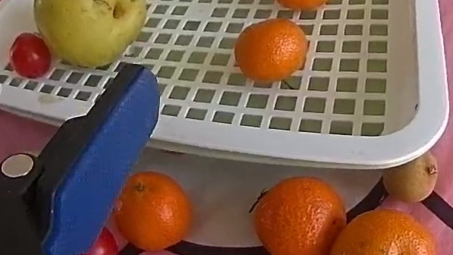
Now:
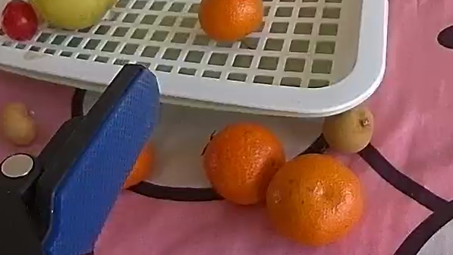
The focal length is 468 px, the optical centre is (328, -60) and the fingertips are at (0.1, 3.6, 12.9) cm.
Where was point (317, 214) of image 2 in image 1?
out of view
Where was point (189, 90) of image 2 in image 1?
[234, 143]
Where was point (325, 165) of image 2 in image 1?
[397, 222]
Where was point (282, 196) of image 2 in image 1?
out of view
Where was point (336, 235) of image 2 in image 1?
out of view
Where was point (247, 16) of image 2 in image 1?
[292, 54]
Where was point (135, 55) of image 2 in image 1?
[163, 97]
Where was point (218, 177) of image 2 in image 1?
[272, 239]
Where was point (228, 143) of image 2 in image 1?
[285, 203]
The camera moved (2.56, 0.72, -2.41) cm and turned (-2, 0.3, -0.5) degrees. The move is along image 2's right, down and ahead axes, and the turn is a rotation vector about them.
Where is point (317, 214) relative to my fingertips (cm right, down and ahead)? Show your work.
Same point in image 1: out of view, so can't triangulate
Depth: about 16.5 cm
Right of the camera: about -0.4 cm
Down from the camera: about 11.0 cm
From the fingertips = (right, down, depth) - fingertips = (-0.4, 11.0, 16.5) - (0.1, 3.6, 12.9) = (-0.5, 7.4, 3.6) cm
Between the fingers? no
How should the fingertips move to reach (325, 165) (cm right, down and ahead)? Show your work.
Same point in image 1: (397, 222)
Lens distortion: too large to triangulate
Depth: about 18.1 cm
Right of the camera: about -0.1 cm
Down from the camera: about 9.4 cm
From the fingertips = (right, down, depth) - fingertips = (-0.1, 9.4, 18.1) - (0.1, 3.6, 12.9) = (-0.2, 5.8, 5.2) cm
Between the fingers? no
